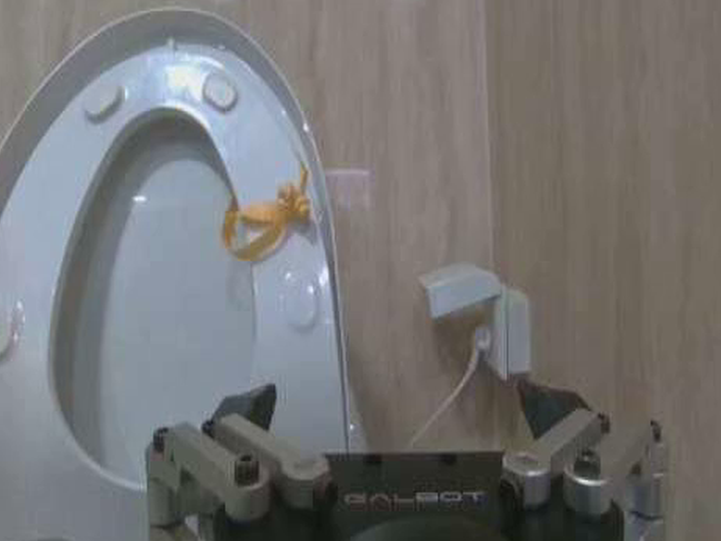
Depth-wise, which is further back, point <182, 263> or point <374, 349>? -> Point <374, 349>
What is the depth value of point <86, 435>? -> Around 52.5cm
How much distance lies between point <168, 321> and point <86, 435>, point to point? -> Around 11.5cm
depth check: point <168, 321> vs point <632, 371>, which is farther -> Point <168, 321>
